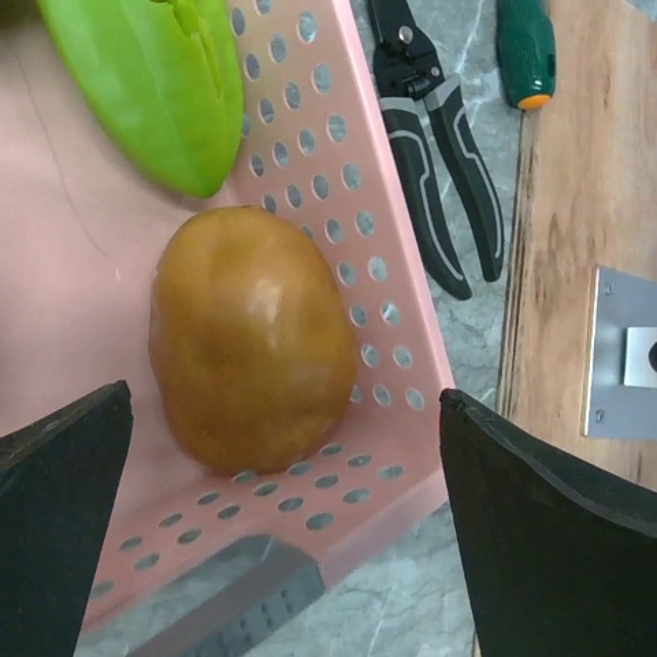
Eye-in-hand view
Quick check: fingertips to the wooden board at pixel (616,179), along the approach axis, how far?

22.1 cm

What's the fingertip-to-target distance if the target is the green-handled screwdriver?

25.7 cm

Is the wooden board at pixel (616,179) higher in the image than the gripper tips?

yes

